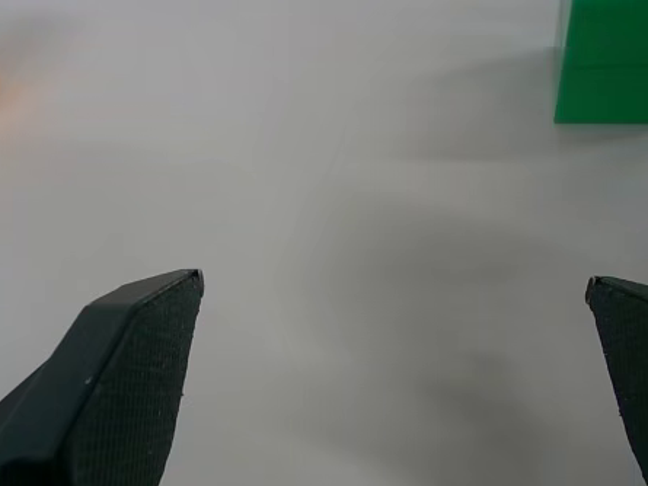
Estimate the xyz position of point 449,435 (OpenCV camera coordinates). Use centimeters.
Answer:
(2.5, 3.9, 11.4)

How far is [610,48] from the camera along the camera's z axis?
134 millimetres

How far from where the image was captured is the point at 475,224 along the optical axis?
142 millimetres

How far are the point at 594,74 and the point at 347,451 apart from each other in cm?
10.9

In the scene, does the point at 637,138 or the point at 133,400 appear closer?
the point at 133,400

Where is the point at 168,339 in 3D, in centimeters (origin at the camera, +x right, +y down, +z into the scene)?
(-2.3, 1.4, 8.5)

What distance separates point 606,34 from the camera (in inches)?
5.15

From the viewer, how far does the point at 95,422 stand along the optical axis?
6.2 cm

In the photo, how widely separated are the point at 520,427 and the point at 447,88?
103 mm

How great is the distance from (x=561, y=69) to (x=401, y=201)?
54 millimetres

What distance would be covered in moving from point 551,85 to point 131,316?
13.7cm

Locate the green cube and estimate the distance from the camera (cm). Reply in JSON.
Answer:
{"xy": [642, 15], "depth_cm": 12.5}

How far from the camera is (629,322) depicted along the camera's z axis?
8.6 cm

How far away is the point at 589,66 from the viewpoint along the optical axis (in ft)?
0.46

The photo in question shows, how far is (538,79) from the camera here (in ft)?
0.54

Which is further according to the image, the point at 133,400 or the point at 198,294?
the point at 198,294

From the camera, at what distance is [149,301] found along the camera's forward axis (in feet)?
0.26
